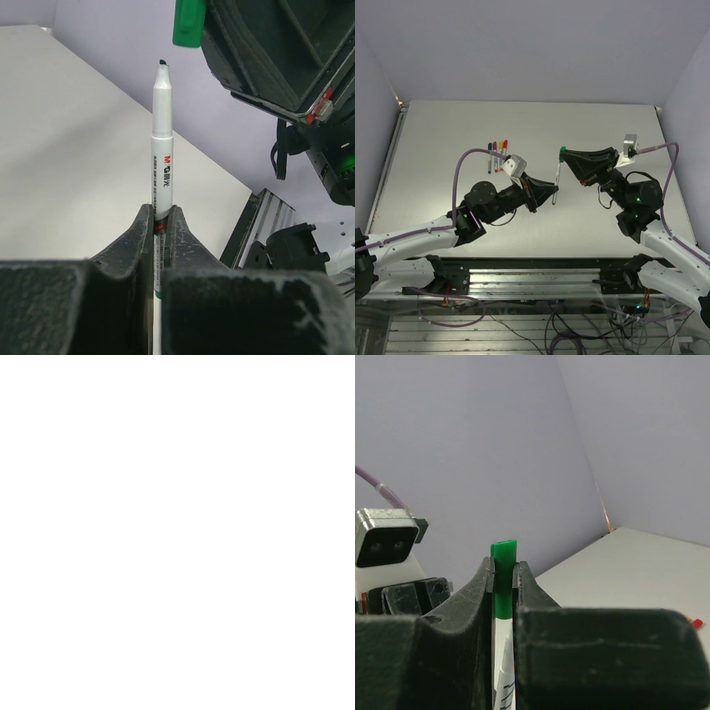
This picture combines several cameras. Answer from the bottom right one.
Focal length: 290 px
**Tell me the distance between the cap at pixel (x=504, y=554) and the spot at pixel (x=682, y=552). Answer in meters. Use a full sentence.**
The distance separating the cap at pixel (x=504, y=554) and the spot at pixel (x=682, y=552) is roughly 0.710 meters.

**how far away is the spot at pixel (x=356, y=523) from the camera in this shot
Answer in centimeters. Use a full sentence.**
Looking through the camera, the spot at pixel (x=356, y=523) is about 20.8 centimeters away.

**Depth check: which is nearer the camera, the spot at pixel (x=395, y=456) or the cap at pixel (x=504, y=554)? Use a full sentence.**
When the spot at pixel (x=395, y=456) and the cap at pixel (x=504, y=554) are compared by distance to the camera, the closer is the cap at pixel (x=504, y=554).

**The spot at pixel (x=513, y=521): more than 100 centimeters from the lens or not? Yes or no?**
No

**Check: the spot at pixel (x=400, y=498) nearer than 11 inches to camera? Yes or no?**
No

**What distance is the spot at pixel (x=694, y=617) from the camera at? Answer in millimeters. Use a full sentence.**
The spot at pixel (x=694, y=617) appears at a camera distance of 541 millimeters.

